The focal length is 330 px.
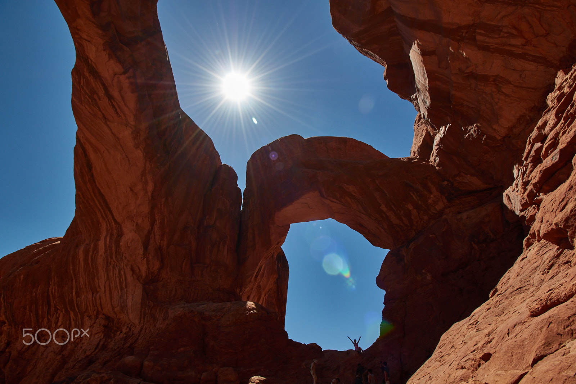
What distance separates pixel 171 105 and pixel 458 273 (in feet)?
57.7

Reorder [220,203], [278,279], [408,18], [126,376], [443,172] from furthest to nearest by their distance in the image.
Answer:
[278,279] > [220,203] > [443,172] > [408,18] > [126,376]

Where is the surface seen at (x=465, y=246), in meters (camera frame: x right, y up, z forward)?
(8.03, -2.47, 14.92)

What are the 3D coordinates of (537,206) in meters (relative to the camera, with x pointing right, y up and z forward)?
(7.83, -0.45, 10.36)

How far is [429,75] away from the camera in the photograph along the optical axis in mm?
14727

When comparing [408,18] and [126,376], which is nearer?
[126,376]

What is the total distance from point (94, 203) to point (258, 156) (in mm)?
11593

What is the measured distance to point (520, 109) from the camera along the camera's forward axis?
12.0 meters

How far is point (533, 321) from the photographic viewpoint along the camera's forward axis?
19.9ft

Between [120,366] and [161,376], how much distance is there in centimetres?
170

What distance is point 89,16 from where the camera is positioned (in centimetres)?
1483

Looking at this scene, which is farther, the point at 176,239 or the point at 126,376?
the point at 176,239

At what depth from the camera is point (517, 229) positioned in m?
13.5

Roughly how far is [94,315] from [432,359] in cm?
1489

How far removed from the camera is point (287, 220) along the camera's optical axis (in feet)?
76.2

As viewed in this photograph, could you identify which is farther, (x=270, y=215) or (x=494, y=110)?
(x=270, y=215)

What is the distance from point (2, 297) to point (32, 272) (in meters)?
1.70

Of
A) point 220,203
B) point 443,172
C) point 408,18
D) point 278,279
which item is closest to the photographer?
point 408,18

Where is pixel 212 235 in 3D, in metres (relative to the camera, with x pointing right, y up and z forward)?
(-4.73, -2.74, 20.62)

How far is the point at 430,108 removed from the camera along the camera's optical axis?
1628cm

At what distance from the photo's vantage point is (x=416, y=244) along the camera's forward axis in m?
16.7

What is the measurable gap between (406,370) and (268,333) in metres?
5.83

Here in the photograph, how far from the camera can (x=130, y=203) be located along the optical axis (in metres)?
17.0
